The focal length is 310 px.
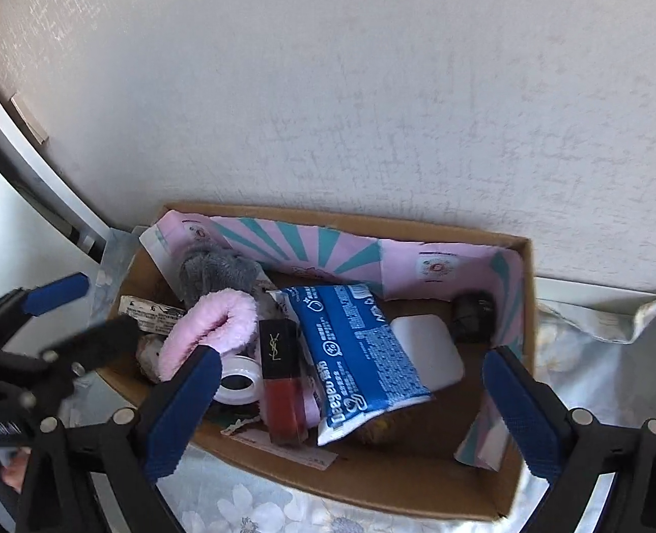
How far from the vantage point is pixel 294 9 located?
9.9cm

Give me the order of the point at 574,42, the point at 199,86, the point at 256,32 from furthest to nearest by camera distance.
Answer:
the point at 199,86 > the point at 256,32 > the point at 574,42

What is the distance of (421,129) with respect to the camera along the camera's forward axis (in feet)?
0.446

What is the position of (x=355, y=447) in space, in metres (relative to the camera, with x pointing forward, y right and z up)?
(0.222, 0.020, -0.146)

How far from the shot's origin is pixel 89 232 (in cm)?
34.5

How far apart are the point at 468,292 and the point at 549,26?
20.2 cm

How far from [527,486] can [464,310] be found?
178 millimetres

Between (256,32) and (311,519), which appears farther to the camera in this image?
(311,519)

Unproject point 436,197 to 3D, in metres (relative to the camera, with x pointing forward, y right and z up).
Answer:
(0.172, 0.063, 0.040)

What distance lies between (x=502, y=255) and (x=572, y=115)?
0.357 feet

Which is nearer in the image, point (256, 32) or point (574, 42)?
point (574, 42)

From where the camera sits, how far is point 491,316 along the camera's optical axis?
222 millimetres

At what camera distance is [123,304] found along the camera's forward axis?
0.820 ft

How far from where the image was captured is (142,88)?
0.157 meters

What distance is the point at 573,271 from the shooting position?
17.9cm

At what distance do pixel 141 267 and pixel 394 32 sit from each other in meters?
0.297

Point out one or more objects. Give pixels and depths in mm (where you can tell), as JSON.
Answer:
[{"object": "floral cloth", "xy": [298, 523], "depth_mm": 212}, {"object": "lipstick", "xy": [280, 380], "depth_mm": 203}, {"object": "grey scrunchie", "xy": [217, 271], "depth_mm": 273}, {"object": "white case", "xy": [428, 349], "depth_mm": 230}, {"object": "blue pack", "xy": [364, 360]}, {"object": "tape ring", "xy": [237, 382]}]

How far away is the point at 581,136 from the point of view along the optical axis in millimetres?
102
